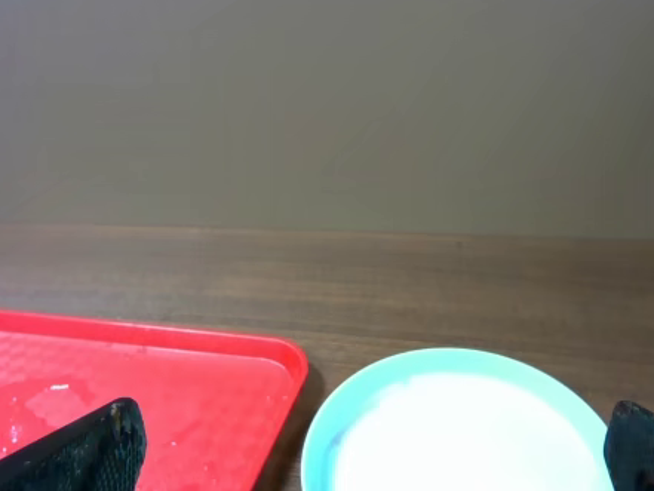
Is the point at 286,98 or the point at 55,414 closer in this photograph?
the point at 55,414

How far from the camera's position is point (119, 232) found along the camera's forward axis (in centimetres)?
71.4

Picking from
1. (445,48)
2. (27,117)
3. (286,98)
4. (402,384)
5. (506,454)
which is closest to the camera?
(506,454)

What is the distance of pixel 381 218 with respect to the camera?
2.061 ft

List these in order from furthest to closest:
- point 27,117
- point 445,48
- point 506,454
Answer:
point 27,117
point 445,48
point 506,454

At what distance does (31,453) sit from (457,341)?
1.232 feet

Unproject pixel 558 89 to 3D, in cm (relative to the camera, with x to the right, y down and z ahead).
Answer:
(25.5, -17.2, 50.6)

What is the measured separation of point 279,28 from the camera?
0.56 meters

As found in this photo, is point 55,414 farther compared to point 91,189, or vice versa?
point 91,189

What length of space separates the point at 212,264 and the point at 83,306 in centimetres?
13.9

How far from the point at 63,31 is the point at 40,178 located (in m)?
0.22

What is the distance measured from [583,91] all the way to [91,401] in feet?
1.82

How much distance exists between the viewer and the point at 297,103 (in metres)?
0.59

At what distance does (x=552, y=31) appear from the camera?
1.585 feet

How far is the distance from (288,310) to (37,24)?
0.49m

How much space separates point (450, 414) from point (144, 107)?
540 mm

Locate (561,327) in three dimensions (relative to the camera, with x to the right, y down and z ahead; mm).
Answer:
(211, 74, 413)

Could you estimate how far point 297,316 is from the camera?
1.542 ft

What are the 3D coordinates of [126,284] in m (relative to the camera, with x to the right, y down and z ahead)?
(-0.223, 0.044, 0.566)

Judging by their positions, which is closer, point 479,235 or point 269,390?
point 269,390

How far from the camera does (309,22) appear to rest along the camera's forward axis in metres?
0.55

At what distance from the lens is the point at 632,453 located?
3.17 inches

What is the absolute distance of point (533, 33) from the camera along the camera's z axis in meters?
0.49
